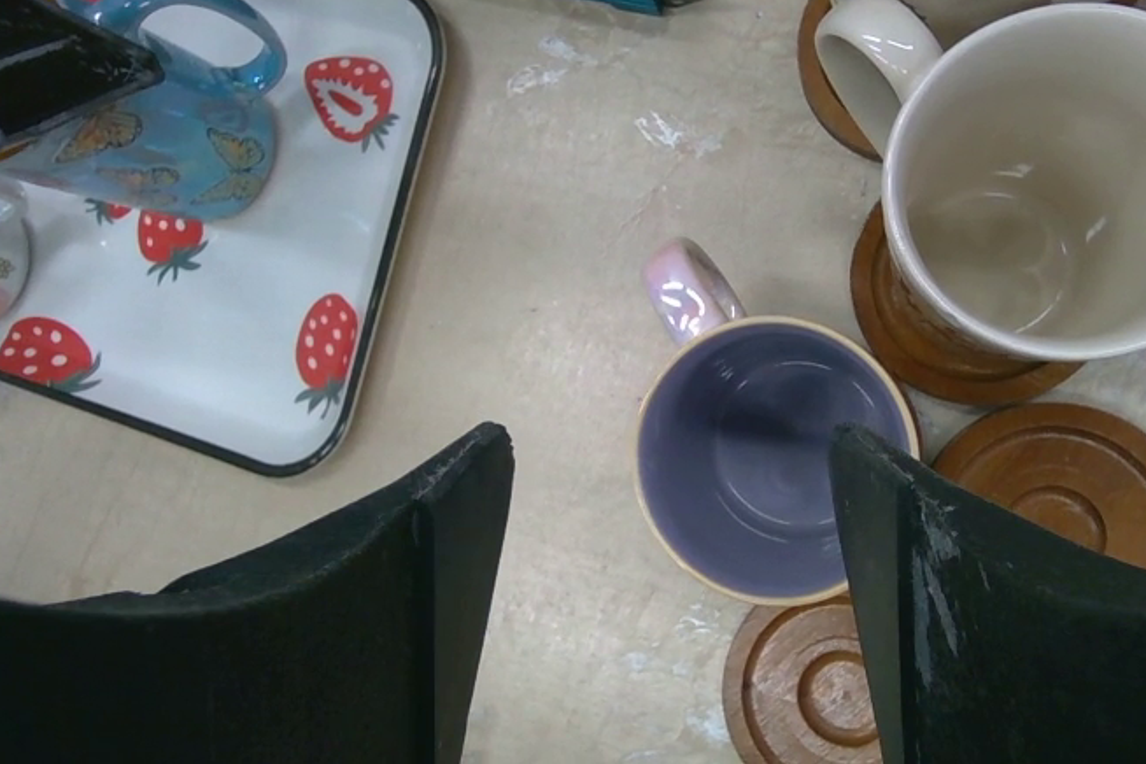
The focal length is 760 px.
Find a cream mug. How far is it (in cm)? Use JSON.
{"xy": [1080, 170], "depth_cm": 26.7}
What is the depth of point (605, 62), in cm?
38.1
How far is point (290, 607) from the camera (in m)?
0.065
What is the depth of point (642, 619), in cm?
36.1
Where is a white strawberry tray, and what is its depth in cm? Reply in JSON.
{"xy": [186, 326], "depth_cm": 42.7}
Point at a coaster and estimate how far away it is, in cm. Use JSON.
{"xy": [1054, 459], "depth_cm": 31.5}
